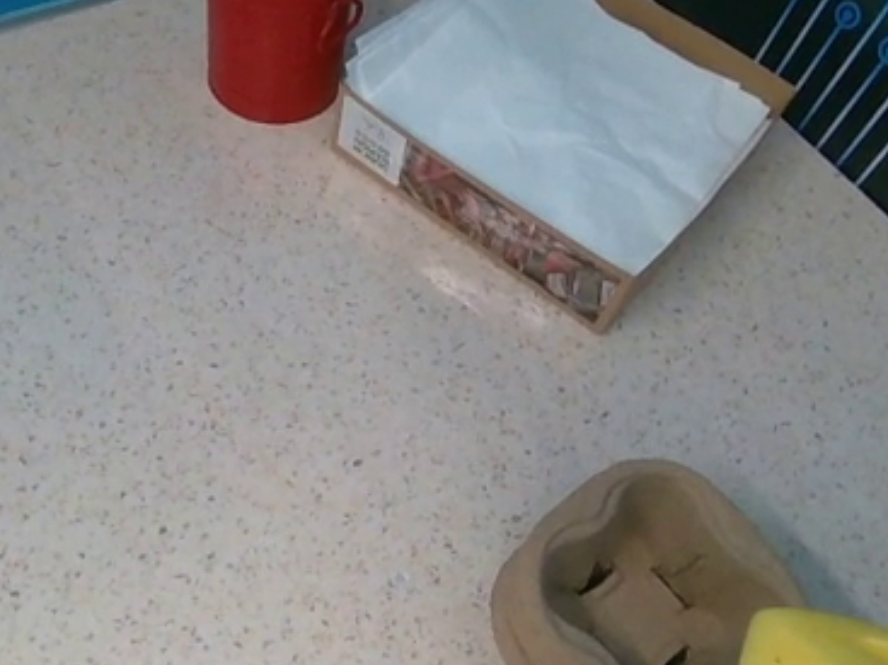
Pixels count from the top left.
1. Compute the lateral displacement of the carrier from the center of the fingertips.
right: 0.144 m
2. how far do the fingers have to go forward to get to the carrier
0.239 m
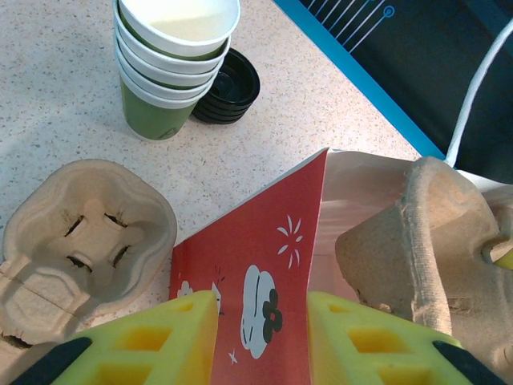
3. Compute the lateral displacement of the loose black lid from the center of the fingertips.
left: 0.040 m
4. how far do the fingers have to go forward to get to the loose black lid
0.348 m
